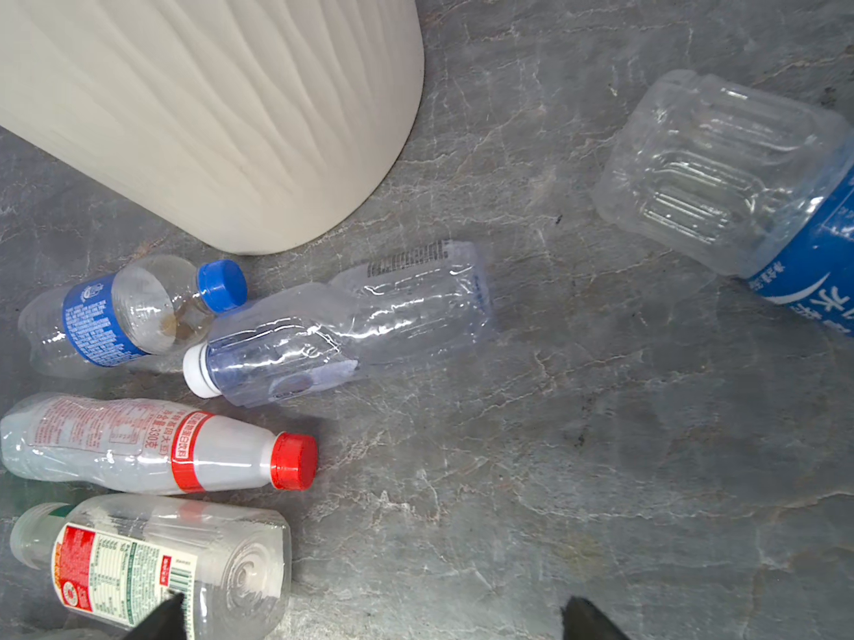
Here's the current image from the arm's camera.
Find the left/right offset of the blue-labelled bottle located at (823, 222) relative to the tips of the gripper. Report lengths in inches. 6.4 to the right
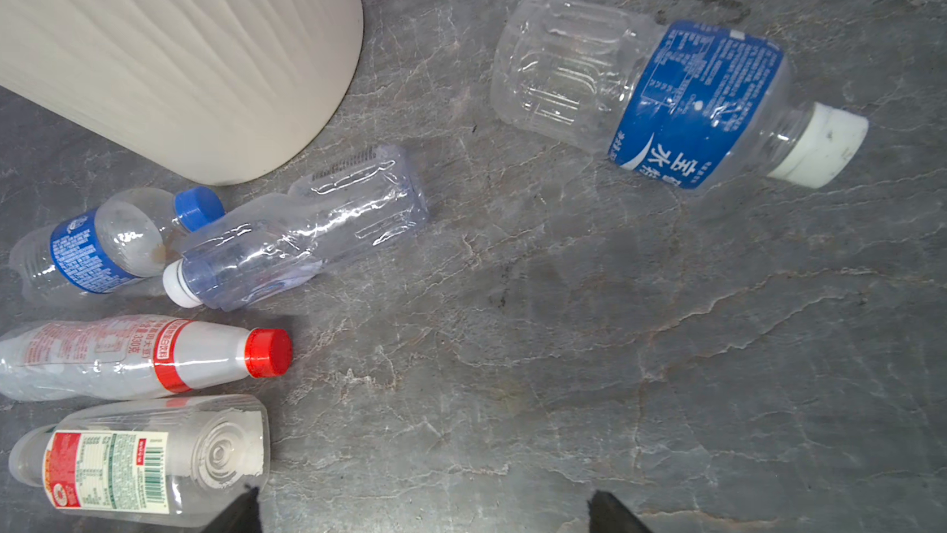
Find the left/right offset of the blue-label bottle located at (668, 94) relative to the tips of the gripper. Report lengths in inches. 4.4 to the right
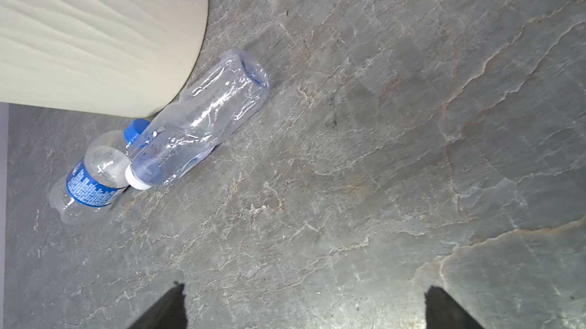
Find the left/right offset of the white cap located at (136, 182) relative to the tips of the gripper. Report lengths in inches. 6.9 to the left
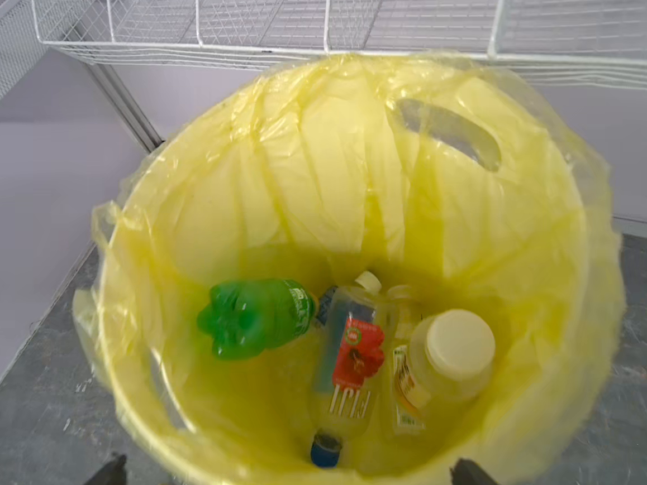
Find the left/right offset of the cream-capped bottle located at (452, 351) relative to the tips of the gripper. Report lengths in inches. 4.2 to the right
